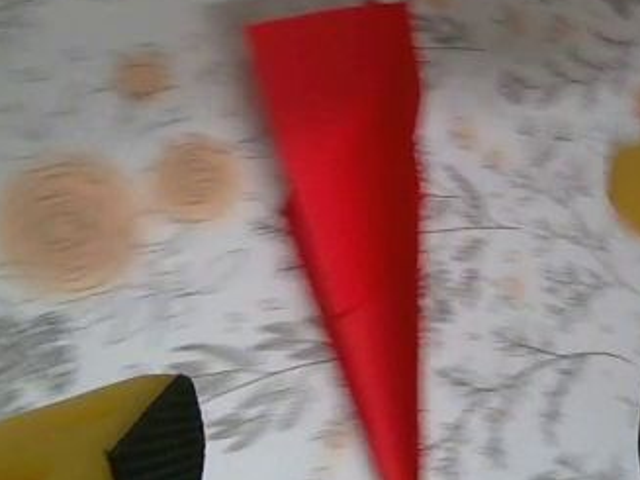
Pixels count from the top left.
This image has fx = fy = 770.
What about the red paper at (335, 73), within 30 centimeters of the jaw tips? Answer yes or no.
Yes

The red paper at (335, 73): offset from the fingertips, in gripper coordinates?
2.7 centimeters left; 2.9 centimeters down; 18.3 centimeters forward

